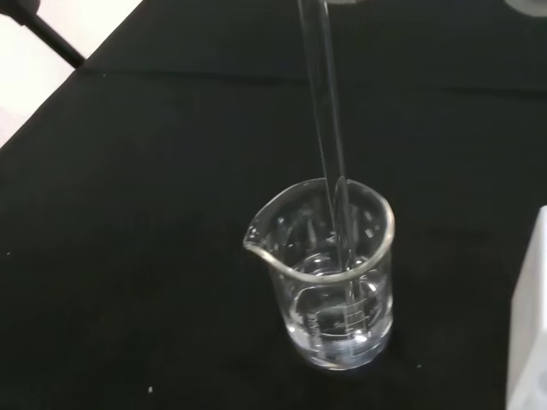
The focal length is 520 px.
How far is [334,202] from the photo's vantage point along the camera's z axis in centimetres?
28.3

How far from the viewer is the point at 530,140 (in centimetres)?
40.3

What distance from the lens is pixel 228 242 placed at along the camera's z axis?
0.384 m

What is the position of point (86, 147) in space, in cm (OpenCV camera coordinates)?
(-17.7, -5.5, 49.2)

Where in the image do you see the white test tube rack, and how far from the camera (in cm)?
(530, 333), 23.9 cm

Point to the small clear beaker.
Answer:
[329,290]

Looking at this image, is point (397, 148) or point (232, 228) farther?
point (397, 148)

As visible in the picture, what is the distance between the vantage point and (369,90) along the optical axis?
478mm

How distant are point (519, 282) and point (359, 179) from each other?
0.145 meters

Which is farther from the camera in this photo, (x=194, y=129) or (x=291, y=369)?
(x=194, y=129)

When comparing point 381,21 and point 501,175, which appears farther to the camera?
point 381,21

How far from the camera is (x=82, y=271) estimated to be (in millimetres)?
389

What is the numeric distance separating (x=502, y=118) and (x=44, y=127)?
42.6 centimetres

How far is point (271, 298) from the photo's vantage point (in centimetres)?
34.5

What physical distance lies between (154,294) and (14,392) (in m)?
0.103

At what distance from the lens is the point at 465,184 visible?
38.4 centimetres

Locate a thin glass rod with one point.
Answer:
(329, 155)

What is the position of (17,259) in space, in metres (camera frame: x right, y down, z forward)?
(-0.200, 0.042, 0.409)

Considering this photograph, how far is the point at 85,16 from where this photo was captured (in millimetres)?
654

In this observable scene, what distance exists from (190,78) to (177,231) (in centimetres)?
20.9
